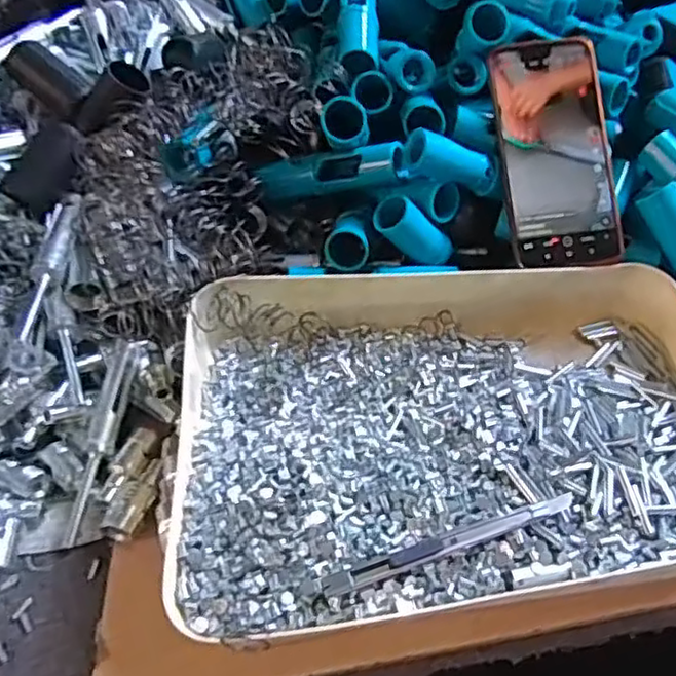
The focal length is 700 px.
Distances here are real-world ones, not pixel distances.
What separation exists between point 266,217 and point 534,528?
322 mm

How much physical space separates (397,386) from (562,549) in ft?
0.499

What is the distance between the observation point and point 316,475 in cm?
39.4

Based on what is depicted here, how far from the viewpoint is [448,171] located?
0.482 metres

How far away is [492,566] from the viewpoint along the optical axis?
35.4cm

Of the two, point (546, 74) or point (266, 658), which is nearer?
point (266, 658)

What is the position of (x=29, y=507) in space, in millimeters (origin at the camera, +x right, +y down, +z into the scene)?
(-180, 103, 459)

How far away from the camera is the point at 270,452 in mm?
410

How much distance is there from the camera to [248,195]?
1.620 ft

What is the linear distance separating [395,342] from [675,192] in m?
0.222

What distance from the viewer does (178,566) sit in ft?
1.217

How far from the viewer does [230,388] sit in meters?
0.459

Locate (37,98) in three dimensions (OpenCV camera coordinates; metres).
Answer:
(-0.220, -0.181, 0.580)

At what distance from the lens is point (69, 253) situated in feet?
1.650

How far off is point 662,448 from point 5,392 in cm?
40.7

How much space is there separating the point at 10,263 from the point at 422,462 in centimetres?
31.6

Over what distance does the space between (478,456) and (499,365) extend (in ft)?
0.306

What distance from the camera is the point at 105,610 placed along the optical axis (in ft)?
1.348

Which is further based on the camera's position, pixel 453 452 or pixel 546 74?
pixel 546 74

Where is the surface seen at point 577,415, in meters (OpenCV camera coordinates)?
(0.156, 0.050, 0.426)
